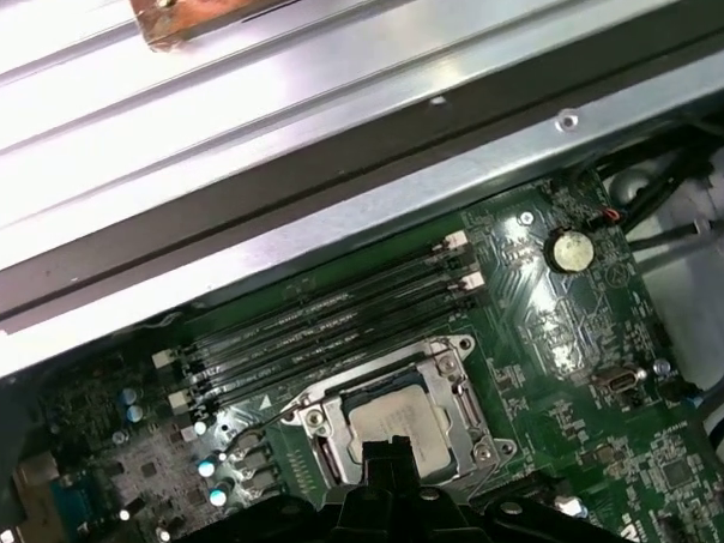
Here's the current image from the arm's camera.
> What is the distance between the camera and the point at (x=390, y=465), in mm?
135 millimetres, roughly.
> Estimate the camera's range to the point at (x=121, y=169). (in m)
I'd say 0.261 metres.
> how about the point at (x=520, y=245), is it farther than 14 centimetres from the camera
Yes.
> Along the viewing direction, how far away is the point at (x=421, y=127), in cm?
I'd say 8.7 centimetres.
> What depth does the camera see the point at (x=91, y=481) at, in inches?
I'd say 9.1 inches.
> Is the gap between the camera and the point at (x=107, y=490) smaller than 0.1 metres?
No.
